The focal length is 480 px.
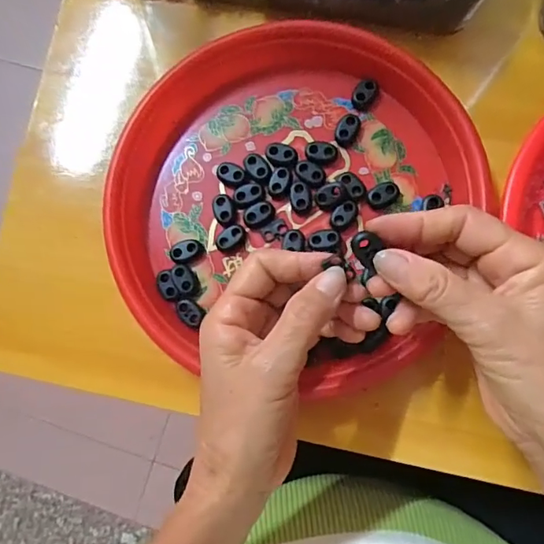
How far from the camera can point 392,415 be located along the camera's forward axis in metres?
0.309

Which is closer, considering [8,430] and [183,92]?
[183,92]

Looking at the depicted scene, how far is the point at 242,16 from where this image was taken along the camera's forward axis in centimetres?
35.9

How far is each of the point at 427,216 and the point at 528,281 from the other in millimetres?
53

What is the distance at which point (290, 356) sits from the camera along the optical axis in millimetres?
224

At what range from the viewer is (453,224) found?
233mm

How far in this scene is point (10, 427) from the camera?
32.76 inches

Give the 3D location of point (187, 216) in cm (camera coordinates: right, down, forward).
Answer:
(-5.9, -3.9, 33.8)

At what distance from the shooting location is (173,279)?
1.067ft

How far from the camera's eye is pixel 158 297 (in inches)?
12.66

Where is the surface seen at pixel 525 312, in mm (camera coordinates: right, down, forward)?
(109, 18, 208)

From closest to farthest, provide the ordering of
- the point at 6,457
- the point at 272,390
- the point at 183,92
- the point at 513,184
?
the point at 272,390 < the point at 513,184 < the point at 183,92 < the point at 6,457

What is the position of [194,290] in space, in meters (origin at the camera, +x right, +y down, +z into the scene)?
(-0.053, 0.013, 0.328)

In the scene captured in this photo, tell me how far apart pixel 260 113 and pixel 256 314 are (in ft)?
0.539

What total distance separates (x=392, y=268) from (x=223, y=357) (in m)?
0.092

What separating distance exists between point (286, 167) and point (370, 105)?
0.073 metres

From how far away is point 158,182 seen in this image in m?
0.337

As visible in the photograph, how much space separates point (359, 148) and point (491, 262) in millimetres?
139

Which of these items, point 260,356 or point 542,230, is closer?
point 260,356

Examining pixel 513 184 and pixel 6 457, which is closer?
pixel 513 184

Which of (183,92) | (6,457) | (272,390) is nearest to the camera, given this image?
(272,390)

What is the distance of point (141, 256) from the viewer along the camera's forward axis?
1.067 feet

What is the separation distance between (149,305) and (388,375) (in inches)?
6.32
